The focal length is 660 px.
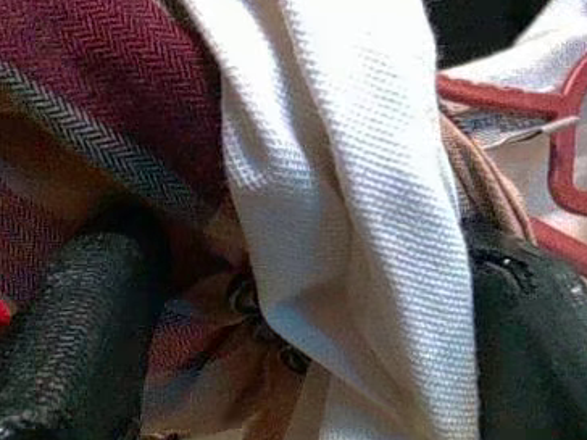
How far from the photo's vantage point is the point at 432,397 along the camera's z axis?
0.077m

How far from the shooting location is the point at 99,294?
74mm

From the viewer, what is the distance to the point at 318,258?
0.266 ft

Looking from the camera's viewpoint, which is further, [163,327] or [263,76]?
[163,327]

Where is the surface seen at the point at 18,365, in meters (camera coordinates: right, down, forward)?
(-0.027, 0.014, 0.062)

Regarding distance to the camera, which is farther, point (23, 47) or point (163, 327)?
point (163, 327)

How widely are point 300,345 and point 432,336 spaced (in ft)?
0.066

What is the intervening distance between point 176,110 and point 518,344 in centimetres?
4.8

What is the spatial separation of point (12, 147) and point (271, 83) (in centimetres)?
4.0

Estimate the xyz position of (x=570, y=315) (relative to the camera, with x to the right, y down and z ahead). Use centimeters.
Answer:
(2.8, 1.0, 6.9)

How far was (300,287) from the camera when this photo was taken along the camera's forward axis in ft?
0.277

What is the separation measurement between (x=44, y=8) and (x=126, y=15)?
0.034 feet

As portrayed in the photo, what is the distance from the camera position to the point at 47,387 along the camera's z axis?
0.061 meters

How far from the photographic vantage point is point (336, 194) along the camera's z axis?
7.6 cm

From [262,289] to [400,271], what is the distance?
21mm

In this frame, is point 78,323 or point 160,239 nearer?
point 78,323

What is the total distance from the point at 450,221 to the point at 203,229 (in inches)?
1.39

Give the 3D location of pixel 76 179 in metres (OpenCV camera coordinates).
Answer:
(-0.031, -0.006, 0.091)

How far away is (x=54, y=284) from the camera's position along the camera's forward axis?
2.96 inches

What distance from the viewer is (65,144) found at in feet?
0.268

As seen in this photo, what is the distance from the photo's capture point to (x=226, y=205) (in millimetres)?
87
